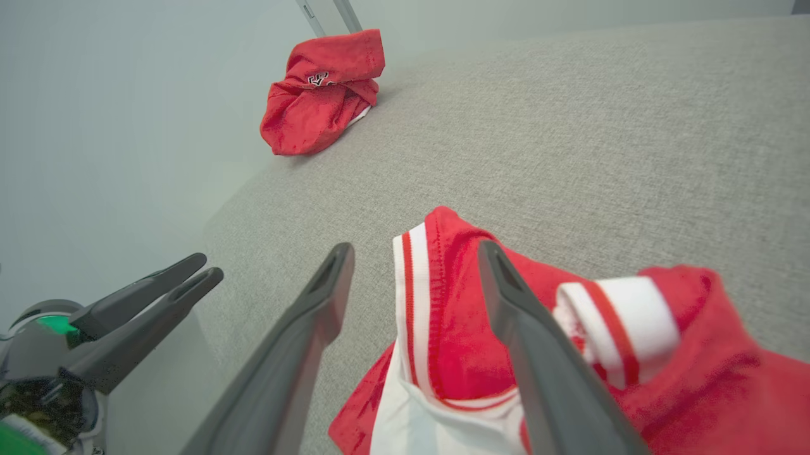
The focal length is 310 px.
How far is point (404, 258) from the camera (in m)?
0.14
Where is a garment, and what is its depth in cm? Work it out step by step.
Pixel: (321, 98)
Edge pixels: (267, 103), (377, 85)
Apparent span = √((377 − 267)² + (103 − 85)²) = 111 px
Real span ≈ 13.1 cm
Depth = focal length × real span / apparent span = 310 × 13.1 / 111 = 36.6 cm
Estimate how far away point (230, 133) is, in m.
0.79
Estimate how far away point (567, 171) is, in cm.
18.3
